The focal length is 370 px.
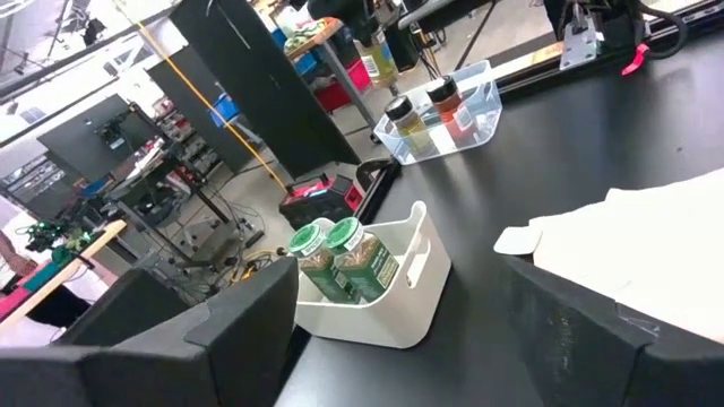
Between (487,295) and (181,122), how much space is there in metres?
5.589

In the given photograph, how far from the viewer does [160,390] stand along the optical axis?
4.8 cm

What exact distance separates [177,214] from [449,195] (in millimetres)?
3775

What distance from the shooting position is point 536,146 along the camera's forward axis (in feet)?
1.613

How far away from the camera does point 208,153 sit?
5.290 metres

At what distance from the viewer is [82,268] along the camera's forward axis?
7.733 ft

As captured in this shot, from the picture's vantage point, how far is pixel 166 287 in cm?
235.5

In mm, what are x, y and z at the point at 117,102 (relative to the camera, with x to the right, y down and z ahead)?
(-1907, -804, 2786)

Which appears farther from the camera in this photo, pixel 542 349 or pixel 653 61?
pixel 653 61

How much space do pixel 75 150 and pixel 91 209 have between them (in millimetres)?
483

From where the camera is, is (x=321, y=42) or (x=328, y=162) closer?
(x=321, y=42)

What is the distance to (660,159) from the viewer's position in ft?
1.190

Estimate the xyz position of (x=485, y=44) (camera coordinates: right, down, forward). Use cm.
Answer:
(111.6, -150.2, 337.0)

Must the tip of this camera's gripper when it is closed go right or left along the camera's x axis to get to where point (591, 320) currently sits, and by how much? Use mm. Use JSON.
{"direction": "right", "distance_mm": 31}

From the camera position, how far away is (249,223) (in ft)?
11.680

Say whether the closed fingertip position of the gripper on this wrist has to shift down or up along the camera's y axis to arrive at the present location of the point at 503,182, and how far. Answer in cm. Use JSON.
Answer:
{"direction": "up", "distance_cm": 5.1}

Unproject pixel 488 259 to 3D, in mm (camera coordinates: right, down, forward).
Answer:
(132, 56, 392)

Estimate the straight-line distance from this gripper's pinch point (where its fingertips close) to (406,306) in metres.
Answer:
0.241

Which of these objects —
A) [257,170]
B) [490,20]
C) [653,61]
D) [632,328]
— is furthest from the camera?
[257,170]

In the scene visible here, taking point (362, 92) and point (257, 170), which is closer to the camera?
point (362, 92)

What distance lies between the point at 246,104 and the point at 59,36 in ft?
10.901

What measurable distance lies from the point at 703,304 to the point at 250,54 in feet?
9.844

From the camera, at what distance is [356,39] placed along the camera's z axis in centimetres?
54.0

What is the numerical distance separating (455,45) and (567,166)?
3.721 m

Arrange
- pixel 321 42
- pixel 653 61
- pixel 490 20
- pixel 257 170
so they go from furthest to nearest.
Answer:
pixel 257 170, pixel 490 20, pixel 321 42, pixel 653 61

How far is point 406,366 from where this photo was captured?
0.348 meters

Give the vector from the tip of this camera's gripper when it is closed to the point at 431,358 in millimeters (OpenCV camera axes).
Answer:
(52, 122, 230)
